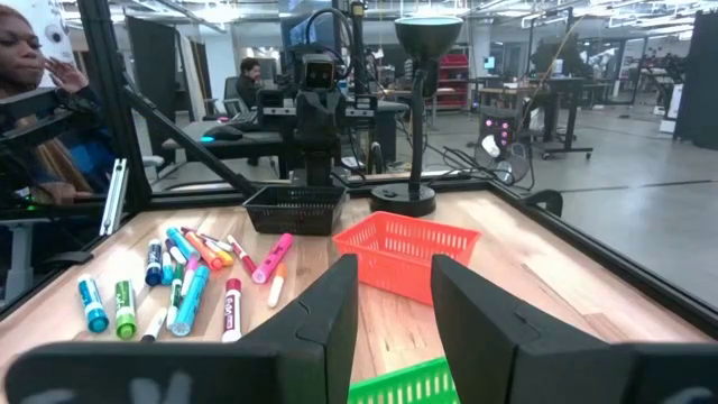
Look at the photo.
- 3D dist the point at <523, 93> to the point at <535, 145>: 0.6 metres
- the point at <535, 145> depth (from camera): 4.3 metres
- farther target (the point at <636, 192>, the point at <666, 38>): the point at <666, 38>
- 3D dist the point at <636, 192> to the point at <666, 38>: 2.3 metres
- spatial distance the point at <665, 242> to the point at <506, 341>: 3.0 metres
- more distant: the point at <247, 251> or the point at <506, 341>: the point at <247, 251>
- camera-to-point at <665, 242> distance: 2.3 metres
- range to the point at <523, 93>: 4.1 metres
